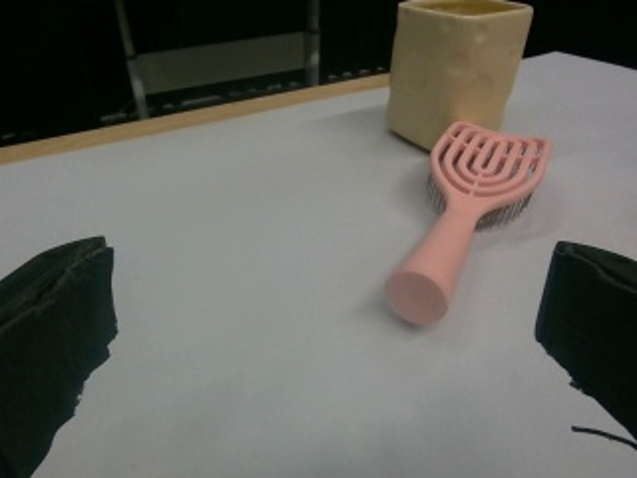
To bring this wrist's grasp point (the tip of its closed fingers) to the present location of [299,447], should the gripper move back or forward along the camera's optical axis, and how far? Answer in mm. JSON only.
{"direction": "forward", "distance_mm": 60}

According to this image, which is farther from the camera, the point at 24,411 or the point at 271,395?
the point at 271,395

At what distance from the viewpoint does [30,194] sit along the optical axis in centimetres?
32.3

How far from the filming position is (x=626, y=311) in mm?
73

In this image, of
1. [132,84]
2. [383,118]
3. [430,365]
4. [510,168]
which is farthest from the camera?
[132,84]

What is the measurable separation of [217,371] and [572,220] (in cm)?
25.9

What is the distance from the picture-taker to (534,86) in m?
0.533

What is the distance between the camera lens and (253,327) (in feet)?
0.732

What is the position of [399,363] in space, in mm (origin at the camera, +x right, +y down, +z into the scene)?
(38, 59, 209)

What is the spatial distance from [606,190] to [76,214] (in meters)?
0.396

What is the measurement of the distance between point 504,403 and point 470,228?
0.103 m

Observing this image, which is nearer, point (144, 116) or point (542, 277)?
point (542, 277)

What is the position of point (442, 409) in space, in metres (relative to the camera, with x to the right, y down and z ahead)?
(0.053, 0.073, 0.190)

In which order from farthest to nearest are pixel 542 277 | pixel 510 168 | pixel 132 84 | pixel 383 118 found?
pixel 132 84 > pixel 383 118 > pixel 510 168 > pixel 542 277

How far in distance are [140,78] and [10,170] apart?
1.420 meters

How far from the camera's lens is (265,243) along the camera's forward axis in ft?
0.918

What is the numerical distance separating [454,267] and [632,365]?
0.150 metres

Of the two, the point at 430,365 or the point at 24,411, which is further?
the point at 430,365

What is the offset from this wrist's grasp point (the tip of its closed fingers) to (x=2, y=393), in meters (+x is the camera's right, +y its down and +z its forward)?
(-0.043, 0.013, -0.059)

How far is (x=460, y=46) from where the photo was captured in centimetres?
32.7

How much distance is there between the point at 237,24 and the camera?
1.652 metres

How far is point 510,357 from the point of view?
0.213 m

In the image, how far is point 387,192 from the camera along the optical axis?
1.099 ft

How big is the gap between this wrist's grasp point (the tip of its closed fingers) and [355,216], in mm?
197

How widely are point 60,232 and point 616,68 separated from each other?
67.2 cm

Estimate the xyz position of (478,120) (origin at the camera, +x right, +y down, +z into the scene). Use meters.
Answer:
(0.134, -0.100, 0.374)

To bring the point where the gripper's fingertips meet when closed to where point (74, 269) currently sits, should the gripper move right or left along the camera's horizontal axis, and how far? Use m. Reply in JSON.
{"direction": "left", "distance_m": 0.043}
